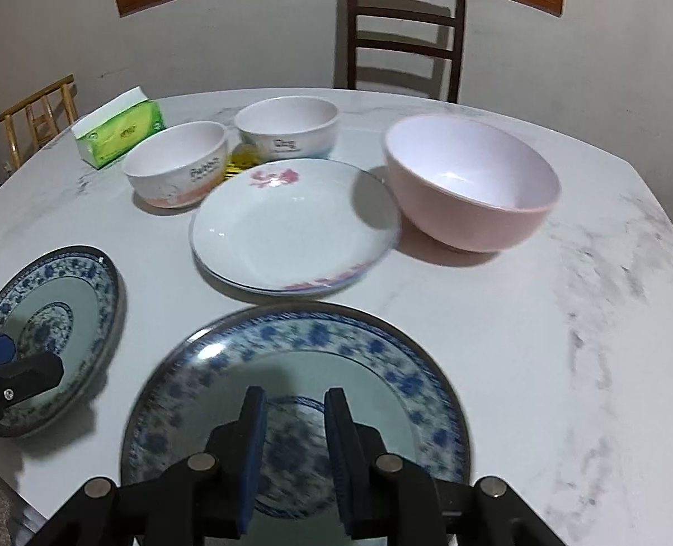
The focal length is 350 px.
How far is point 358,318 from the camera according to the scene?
0.21 m

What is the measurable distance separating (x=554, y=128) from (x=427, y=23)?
0.58 m

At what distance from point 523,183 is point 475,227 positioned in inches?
4.58

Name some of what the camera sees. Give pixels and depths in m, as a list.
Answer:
- pink bowl [470,179]: 0.318 m
- yellow chair [39,112]: 0.971 m
- white floral plate [293,226]: 0.300 m
- green tissue pack [120,131]: 0.413 m
- dark wooden chair [404,47]: 0.849 m

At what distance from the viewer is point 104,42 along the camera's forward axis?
0.91 metres

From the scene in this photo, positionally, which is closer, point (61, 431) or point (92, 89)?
point (61, 431)

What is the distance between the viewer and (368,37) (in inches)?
36.66

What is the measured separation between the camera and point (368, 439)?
89mm

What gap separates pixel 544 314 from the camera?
0.805ft

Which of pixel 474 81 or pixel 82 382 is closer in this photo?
pixel 82 382

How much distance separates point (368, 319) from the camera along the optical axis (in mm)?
213

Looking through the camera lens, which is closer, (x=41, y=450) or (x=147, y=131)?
(x=41, y=450)

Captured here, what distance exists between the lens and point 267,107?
374 millimetres

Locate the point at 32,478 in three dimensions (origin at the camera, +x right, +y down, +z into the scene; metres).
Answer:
(-0.216, 0.145, 0.139)

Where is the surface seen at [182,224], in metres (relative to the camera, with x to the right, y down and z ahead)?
(-0.151, -0.051, 0.313)

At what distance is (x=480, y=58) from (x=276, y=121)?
3.080 feet

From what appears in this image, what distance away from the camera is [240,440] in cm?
8.1

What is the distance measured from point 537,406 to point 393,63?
3.701ft
